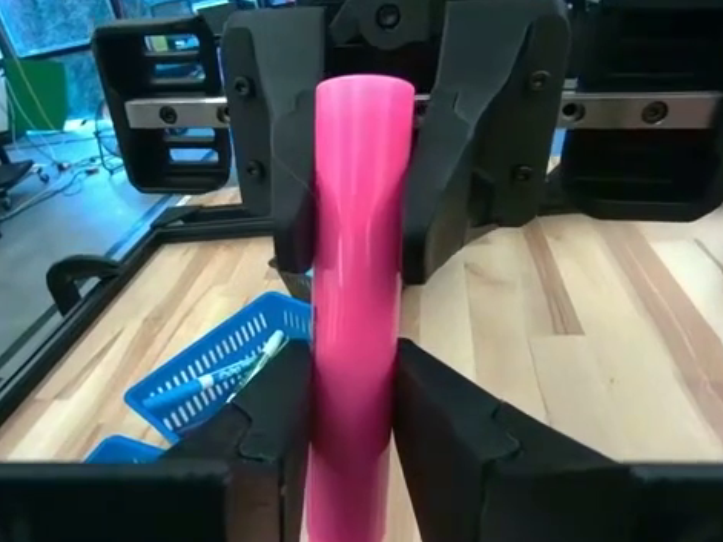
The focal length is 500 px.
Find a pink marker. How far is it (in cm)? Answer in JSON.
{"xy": [363, 105], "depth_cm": 8.4}
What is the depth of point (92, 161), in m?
4.387
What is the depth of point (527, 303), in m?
0.446
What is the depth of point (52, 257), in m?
2.950
